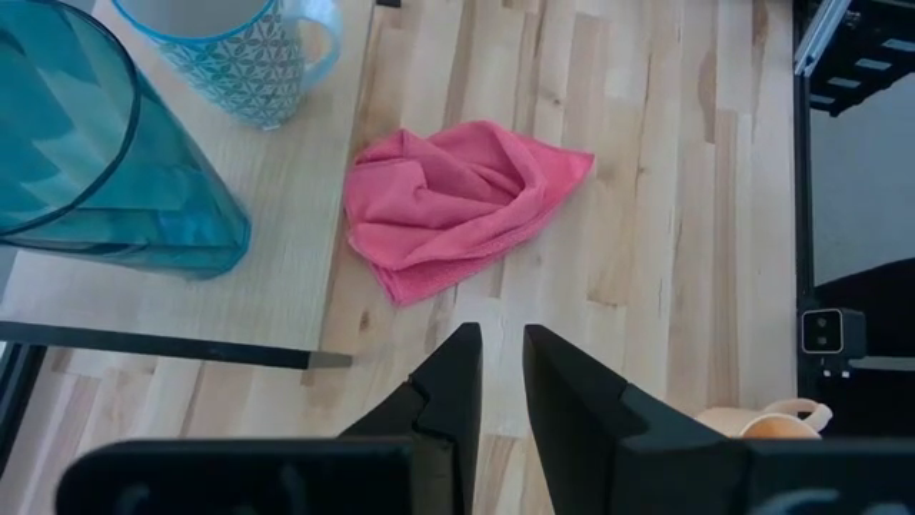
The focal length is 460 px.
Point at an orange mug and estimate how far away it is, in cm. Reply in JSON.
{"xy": [774, 419], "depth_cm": 37.9}
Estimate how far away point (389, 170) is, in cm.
44.9
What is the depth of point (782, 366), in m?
0.479
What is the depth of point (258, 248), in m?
0.307
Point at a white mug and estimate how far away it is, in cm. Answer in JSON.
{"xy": [235, 57], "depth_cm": 24.2}
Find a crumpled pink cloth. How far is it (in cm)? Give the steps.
Pixel: (458, 208)
Endpoints: (357, 253), (533, 137)
Size in the image = sqrt((533 - 357)**2 + (253 - 137)**2) = 211 px
Real size ~ 22.3 cm
Distance from the camera = focal length * real size / size in the image = 460 * 22.3 / 211 = 48.6 cm
